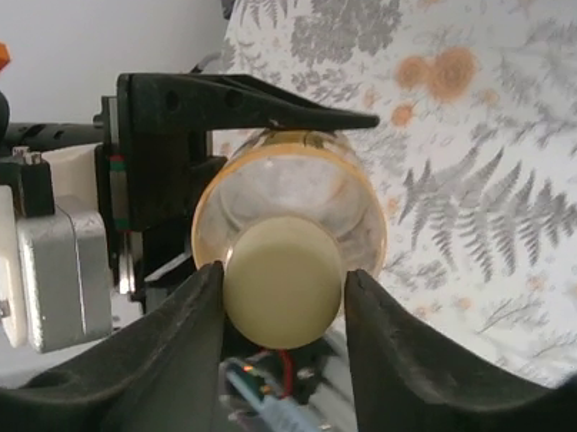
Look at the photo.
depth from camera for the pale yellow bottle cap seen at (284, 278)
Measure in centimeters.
14.4 cm.

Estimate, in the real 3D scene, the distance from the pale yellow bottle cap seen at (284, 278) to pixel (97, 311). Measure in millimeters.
67 mm.

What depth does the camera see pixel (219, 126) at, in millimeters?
230 mm.

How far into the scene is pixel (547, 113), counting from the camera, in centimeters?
39.8 cm.

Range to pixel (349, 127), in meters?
0.264 m.

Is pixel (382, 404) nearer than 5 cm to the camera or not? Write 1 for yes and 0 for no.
0

